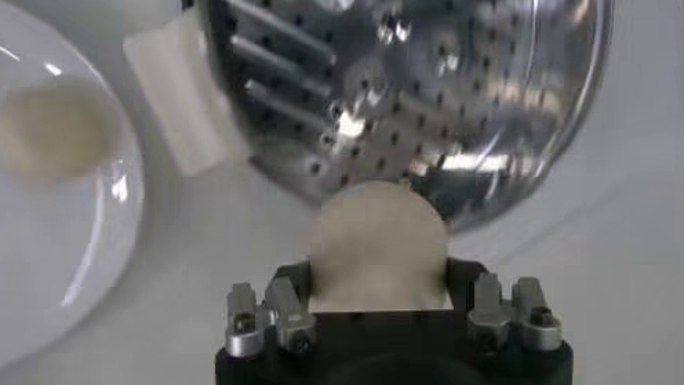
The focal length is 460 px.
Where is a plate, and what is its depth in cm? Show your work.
Location: (29, 246)
Endpoints: (33, 18), (33, 352)
Size in the image = 352 - 18 = 334 px
Actual size ≈ 28.6 cm
Distance from the camera = focal length * actual size / size in the image = 460 * 28.6 / 334 = 39.4 cm
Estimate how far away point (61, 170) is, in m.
0.379
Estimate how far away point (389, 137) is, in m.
0.362
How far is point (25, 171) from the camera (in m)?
0.371
